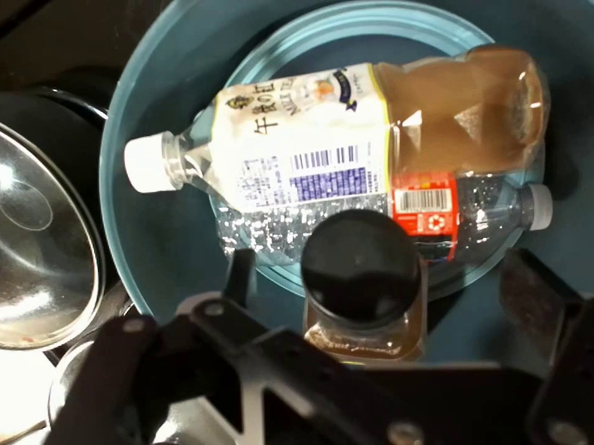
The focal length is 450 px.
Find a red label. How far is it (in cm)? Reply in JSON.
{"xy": [424, 212], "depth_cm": 25.9}
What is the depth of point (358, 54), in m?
0.278
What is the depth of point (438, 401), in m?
0.087
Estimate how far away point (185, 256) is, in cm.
31.5
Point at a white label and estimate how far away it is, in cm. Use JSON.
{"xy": [301, 128], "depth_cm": 22.1}
